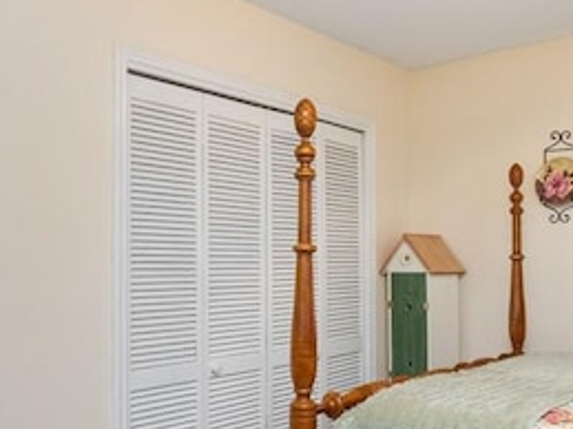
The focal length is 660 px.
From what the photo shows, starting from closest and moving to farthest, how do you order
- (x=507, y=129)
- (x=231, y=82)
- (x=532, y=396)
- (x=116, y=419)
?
1. (x=532, y=396)
2. (x=116, y=419)
3. (x=231, y=82)
4. (x=507, y=129)

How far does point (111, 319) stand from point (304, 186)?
945 mm

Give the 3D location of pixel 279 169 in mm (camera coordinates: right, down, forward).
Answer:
(-24, -207, 3250)

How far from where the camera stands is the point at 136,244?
8.52 ft

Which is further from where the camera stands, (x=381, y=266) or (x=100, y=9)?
(x=381, y=266)

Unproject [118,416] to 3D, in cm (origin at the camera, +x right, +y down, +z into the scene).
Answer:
(-62, 76, 245)

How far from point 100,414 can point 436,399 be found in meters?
1.26

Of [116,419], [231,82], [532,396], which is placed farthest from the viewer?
[231,82]

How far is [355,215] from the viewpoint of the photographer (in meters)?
3.68

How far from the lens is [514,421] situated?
1648 millimetres

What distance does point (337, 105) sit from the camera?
141 inches

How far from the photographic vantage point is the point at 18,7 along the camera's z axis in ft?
7.62

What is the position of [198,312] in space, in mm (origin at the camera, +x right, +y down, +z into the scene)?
(-369, 426, 2796)

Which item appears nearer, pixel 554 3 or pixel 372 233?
pixel 554 3

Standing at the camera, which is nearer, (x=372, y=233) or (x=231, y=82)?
(x=231, y=82)

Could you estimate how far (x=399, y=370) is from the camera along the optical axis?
142 inches

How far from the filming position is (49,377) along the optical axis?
2.26m

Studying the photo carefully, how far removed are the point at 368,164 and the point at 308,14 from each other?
0.92m

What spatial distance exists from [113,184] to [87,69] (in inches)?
16.4

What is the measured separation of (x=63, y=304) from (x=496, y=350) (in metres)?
2.36

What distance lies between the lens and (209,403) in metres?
2.80

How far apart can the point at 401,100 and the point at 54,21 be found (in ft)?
7.33

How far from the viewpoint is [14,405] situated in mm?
2165
